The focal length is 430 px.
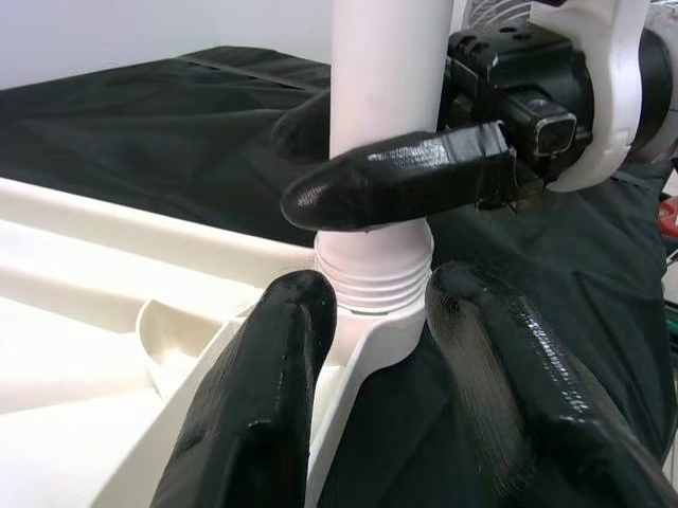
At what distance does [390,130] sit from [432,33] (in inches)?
1.20

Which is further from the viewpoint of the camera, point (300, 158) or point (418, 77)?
point (300, 158)

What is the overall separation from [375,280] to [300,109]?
0.079 m

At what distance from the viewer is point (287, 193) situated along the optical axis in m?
0.131

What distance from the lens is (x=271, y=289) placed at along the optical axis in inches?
3.56

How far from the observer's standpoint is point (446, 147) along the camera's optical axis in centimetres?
11.8

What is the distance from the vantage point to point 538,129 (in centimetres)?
12.0

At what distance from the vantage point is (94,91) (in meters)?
0.429

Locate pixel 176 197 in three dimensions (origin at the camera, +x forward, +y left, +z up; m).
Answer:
(0.280, 0.107, 0.037)

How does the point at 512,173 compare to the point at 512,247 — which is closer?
the point at 512,173

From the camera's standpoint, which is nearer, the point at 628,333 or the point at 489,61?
the point at 489,61

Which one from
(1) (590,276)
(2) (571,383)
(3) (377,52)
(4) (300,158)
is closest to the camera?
(2) (571,383)

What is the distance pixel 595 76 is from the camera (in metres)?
0.129

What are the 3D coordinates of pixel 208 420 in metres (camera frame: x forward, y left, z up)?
(0.060, 0.019, -0.023)

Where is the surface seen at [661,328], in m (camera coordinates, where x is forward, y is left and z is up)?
(0.243, -0.183, -0.042)

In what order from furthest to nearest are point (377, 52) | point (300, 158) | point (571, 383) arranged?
1. point (300, 158)
2. point (377, 52)
3. point (571, 383)

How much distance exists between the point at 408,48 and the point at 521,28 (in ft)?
0.157

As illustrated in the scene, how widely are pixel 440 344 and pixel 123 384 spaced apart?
0.464 feet

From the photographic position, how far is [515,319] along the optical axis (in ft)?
0.227

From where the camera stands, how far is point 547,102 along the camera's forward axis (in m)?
0.126

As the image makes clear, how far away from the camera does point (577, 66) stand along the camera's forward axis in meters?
0.130

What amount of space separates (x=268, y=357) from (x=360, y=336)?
0.113 m

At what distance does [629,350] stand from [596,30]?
17.3 centimetres
